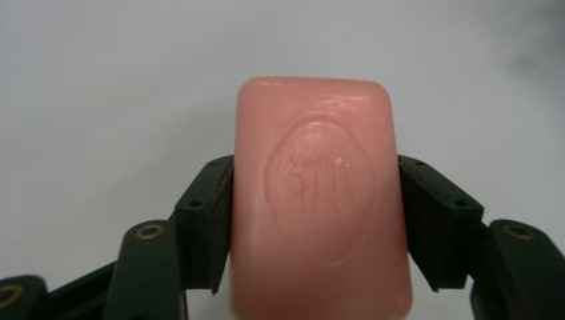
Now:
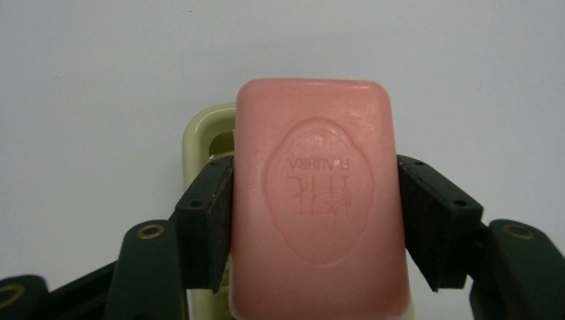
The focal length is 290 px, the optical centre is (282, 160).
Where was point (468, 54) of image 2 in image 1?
[84, 12]
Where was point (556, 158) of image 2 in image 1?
[171, 100]
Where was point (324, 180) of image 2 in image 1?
moved
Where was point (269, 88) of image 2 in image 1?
moved
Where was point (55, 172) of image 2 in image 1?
out of view
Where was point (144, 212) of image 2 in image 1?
out of view
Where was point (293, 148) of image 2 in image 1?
moved
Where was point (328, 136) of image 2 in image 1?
moved
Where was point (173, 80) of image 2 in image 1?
out of view
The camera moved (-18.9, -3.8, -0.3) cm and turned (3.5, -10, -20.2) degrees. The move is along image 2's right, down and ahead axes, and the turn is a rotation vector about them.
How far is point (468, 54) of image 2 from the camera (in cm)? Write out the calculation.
Match in image 1: (84, 12)
Lens distortion: small
Corrected for the turn = (84, 12) rotated by (-3.5, 10, 20.2) degrees = (206, 0)
Shift in x = 206 - 468 = -262 px
Pixels from centre = 206 - 282 = -76 px
Depth = (focal length * move right - pixels from centre * move ahead) / shift = (290 * (-18.9) - (-76) * (-0.3)) / (-262) = (-5481 - 22.8) / (-262) = -5503.8 / (-262) = 21.0 cm
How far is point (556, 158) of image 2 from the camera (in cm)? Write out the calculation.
Match in image 1: (171, 100)
Lens distortion: small
Corrected for the turn = (171, 100) rotated by (-3.5, 10, 20.2) degrees = (249, 96)
Shift in x = 249 - 556 = -307 px
Pixels from centre = 249 - 282 = -33 px
Depth = (focal length * move right - pixels from centre * move ahead) / shift = (290 * (-18.9) - (-33) * (-0.3)) / (-307) = (-5481 - 9.9) / (-307) = -5490.9 / (-307) = 17.9 cm
